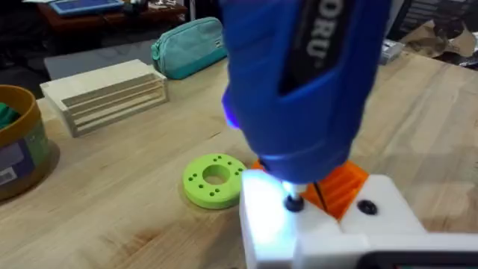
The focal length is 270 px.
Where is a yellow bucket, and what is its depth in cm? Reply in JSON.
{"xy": [16, 142], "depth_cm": 30.9}
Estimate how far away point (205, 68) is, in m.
0.677
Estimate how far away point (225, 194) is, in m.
0.341
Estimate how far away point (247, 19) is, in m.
0.091
